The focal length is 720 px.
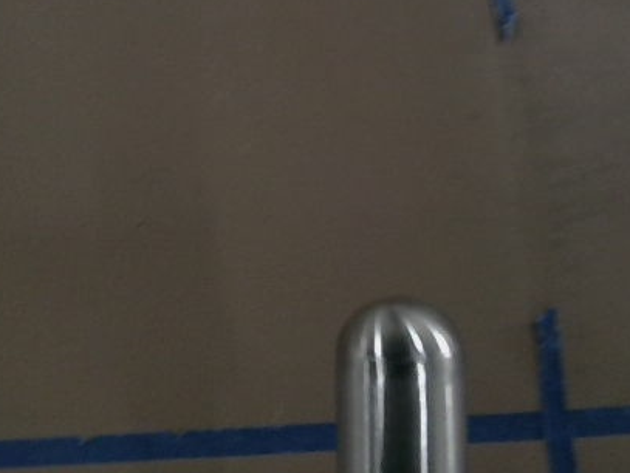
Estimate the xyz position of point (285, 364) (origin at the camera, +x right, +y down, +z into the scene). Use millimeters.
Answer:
(-10, 43, 247)

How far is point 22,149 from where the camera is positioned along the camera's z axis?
261 mm

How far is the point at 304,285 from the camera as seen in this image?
0.813 ft

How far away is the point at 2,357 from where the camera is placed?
0.256 metres

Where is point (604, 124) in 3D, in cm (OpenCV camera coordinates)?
(10.0, -3.9, 24.4)

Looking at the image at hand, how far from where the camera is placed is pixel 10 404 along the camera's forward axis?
254mm

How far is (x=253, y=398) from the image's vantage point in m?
0.247

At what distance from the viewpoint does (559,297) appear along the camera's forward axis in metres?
0.241

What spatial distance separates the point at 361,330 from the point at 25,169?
0.612 feet

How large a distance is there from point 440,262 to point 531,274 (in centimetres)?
3.1

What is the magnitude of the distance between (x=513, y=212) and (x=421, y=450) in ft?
0.508

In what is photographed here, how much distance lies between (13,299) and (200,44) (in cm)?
11.1

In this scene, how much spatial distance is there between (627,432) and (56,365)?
0.195m

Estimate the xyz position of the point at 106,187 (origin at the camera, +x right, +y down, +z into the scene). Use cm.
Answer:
(-7.3, -1.7, 25.7)

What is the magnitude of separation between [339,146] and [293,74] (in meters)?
0.031

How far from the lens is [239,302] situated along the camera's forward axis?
0.250 meters

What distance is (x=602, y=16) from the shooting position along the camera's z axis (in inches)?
9.75

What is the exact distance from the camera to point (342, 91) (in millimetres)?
252
